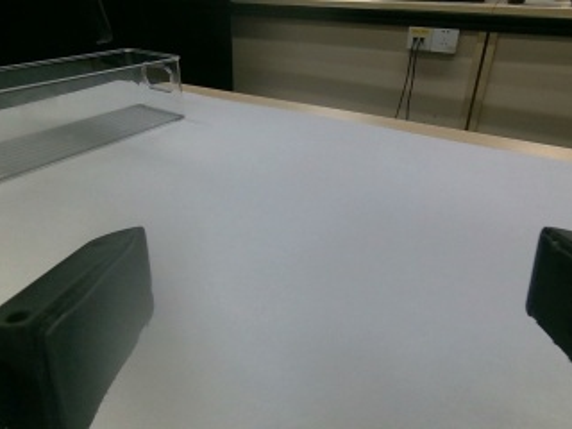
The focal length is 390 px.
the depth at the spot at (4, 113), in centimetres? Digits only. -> 33.3
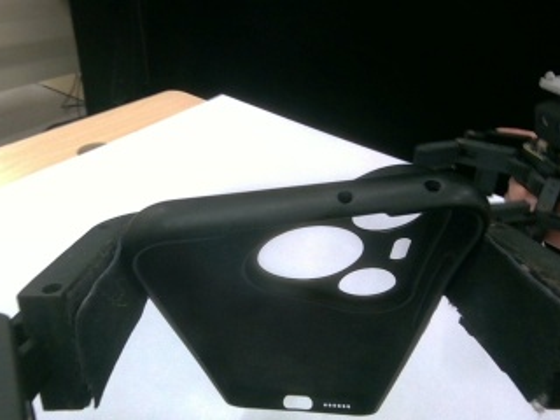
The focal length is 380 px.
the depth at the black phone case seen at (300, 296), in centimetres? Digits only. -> 9.6
